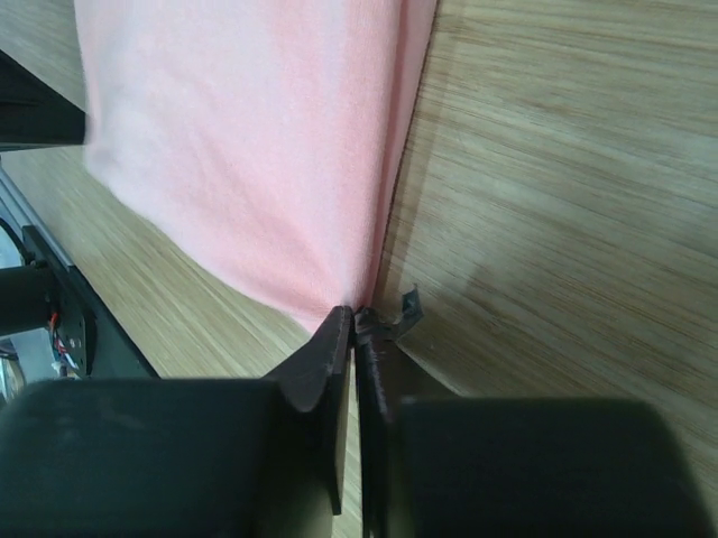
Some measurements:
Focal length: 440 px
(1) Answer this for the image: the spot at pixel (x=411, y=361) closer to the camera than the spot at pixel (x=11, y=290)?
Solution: Yes.
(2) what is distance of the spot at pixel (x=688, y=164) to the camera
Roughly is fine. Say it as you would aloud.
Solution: Eighty-six millimetres.
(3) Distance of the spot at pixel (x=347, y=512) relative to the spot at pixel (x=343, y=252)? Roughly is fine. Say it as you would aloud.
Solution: One hundred nine millimetres.
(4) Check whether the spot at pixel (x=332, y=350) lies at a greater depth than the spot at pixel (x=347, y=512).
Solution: No.
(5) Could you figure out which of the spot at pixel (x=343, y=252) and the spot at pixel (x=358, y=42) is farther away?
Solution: The spot at pixel (x=343, y=252).
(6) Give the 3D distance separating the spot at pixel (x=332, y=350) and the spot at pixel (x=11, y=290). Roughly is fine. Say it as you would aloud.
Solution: Four hundred thirteen millimetres.
